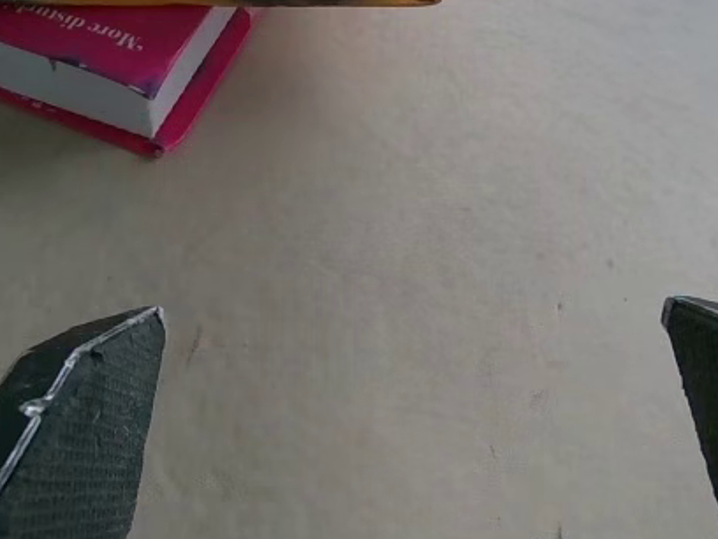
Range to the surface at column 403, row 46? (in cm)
22.3 centimeters
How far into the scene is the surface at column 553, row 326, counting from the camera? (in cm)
17.5 centimeters
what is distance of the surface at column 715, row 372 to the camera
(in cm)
9.0 centimeters
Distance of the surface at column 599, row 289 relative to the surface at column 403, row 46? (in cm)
9.9 centimeters
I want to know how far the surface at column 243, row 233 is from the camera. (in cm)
17.4 centimeters
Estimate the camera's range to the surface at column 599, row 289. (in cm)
18.4 centimeters
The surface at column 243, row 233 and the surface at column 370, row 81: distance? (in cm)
7.0 centimeters
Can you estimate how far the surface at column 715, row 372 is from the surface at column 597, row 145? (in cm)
13.9 centimeters
